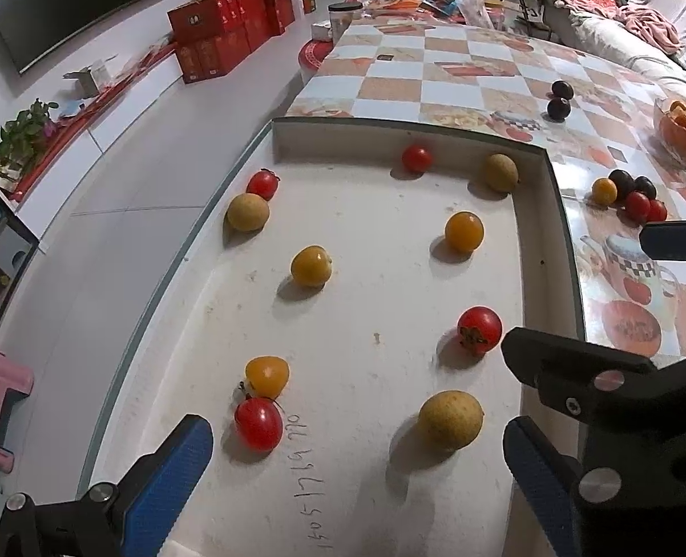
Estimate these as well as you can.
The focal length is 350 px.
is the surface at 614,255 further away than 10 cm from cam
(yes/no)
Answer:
Yes.
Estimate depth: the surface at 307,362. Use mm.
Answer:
Around 169 mm.
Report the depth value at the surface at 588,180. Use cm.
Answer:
Around 24.1 cm.
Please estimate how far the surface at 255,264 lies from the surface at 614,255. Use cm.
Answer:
Around 24.7 cm.
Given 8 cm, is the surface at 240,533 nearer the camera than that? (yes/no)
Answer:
No.
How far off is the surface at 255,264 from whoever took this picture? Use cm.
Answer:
Around 21.1 cm.
